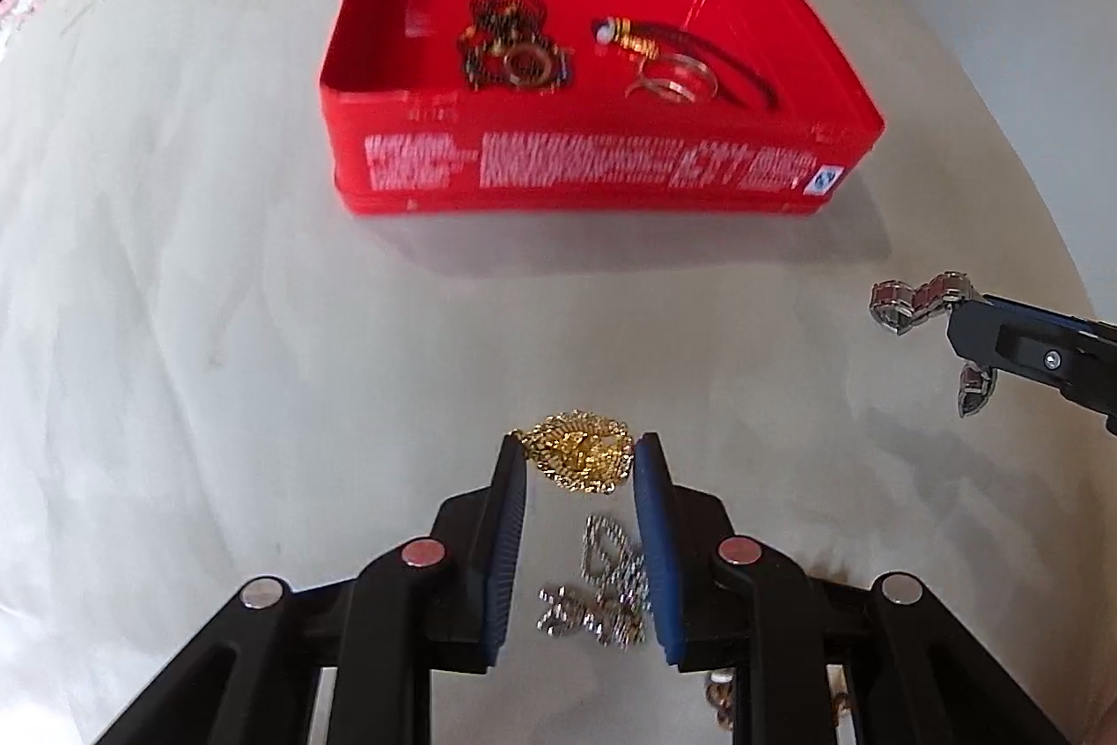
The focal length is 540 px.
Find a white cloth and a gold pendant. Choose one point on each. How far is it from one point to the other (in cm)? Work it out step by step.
White cloth: pixel (156, 377), depth: about 16.4 cm
Gold pendant: pixel (581, 448), depth: about 12.2 cm
Gap in the image plane: about 16.7 cm
Depth gap = 16.4 - 12.2 = 4.2 cm
Distance = sqrt(gap in the image plane^2 + depth gap^2) = sqrt(16.7^2 + 4.2^2) = 17.2 cm
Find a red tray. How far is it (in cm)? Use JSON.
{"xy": [415, 142], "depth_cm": 18.3}
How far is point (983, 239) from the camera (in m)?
0.314
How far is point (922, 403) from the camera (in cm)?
23.4
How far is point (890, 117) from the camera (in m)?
0.349
